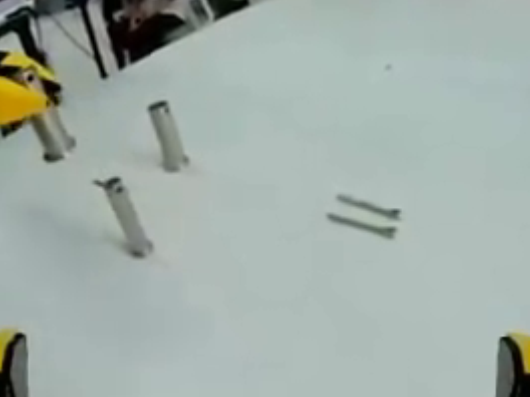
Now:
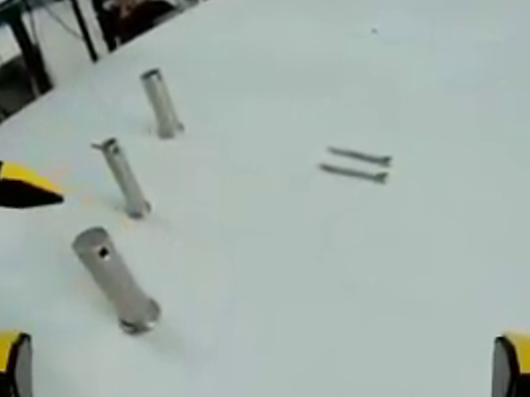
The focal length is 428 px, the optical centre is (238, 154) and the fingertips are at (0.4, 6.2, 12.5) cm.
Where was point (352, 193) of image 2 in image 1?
[359, 242]
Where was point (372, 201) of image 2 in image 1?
[378, 254]
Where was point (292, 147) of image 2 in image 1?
[298, 189]
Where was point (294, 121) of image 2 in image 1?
[301, 161]
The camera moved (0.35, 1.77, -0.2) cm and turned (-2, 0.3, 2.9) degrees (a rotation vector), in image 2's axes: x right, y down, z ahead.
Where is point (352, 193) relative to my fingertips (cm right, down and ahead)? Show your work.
Match in image 1: (359, 242)
Lens distortion: too large to triangulate
Depth ≈ 27.3 cm
Right of the camera ≈ 7.5 cm
Down from the camera ≈ 2.6 cm
From the fingertips = (right, down, depth) - fingertips = (7.5, 2.6, 27.3) - (0.4, 6.2, 12.5) = (7.1, -3.6, 14.8) cm
Would the fingertips close on that exact spot? no
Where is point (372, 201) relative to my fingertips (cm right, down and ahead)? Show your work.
Match in image 1: (378, 254)
Lens distortion: too large to triangulate
Depth ≈ 26.2 cm
Right of the camera ≈ 8.5 cm
Down from the camera ≈ 3.0 cm
From the fingertips = (right, down, depth) - fingertips = (8.5, 3.0, 26.2) - (0.4, 6.2, 12.5) = (8.1, -3.2, 13.7) cm
Would the fingertips close on that exact spot? no
